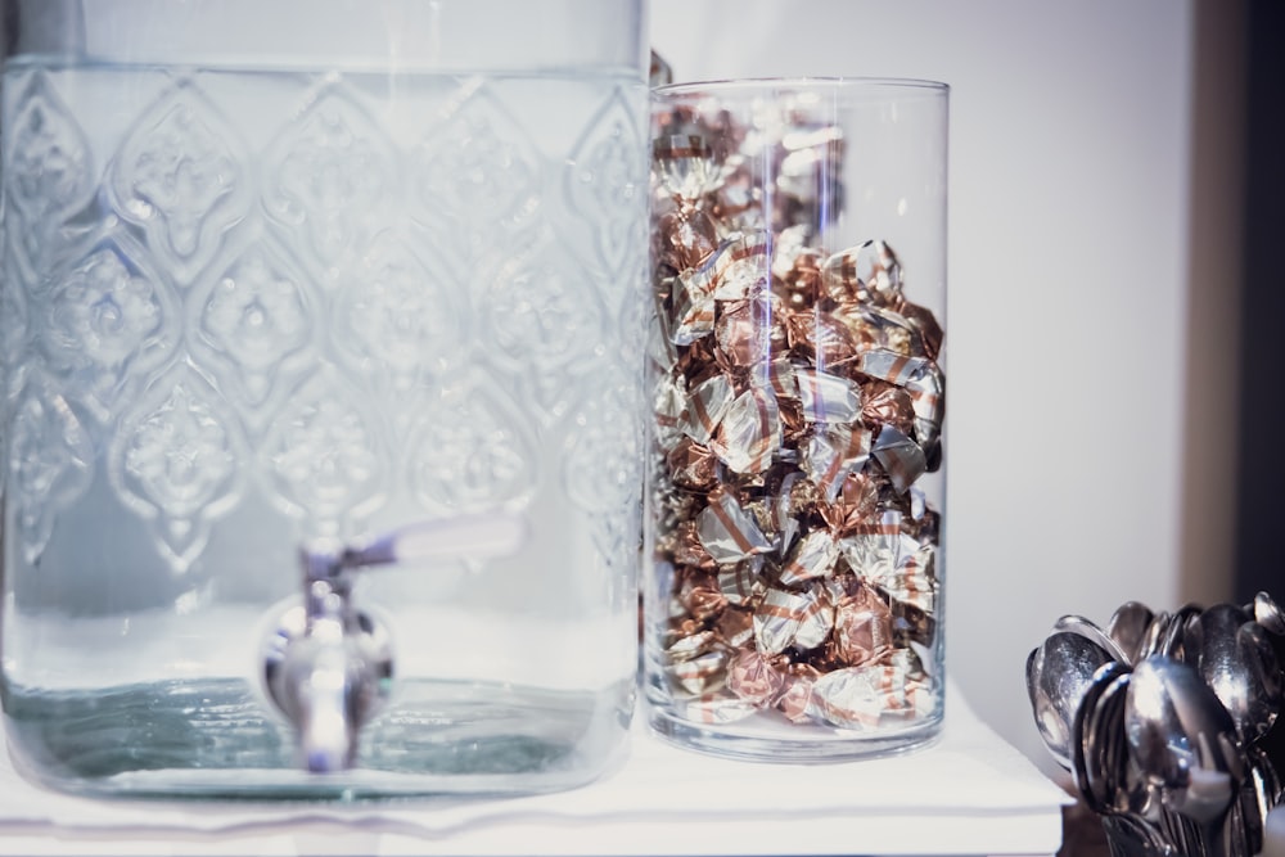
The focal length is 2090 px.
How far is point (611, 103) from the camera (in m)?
0.757
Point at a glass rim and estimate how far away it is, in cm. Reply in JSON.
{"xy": [801, 86], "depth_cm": 78.3}
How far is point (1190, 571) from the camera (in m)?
1.023
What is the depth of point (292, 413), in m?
0.733
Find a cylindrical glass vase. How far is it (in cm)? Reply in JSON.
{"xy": [798, 419], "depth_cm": 76.9}
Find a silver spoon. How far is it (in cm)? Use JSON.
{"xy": [1062, 688], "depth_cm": 81.0}
